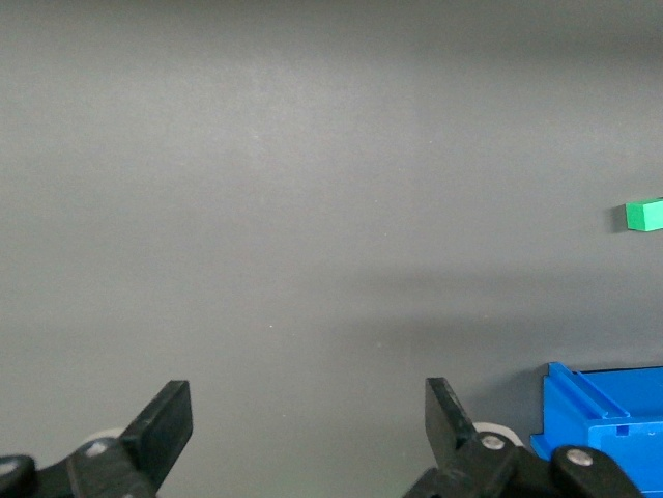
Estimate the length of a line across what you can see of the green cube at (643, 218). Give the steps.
True size ≈ 4.1 cm
Edges: (643, 200), (643, 231)
Size in pixels = 231 − 200 = 31 px
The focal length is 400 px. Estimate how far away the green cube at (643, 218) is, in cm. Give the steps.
Depth = focal length × true size ÷ size in pixels = 400 × 4.1 ÷ 31 = 52.9 cm
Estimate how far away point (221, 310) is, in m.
0.593
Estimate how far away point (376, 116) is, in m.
0.543
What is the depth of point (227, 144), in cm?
55.1
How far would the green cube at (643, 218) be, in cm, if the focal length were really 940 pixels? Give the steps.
Depth = focal length × true size ÷ size in pixels = 940 × 4.1 ÷ 31 = 124.3 cm
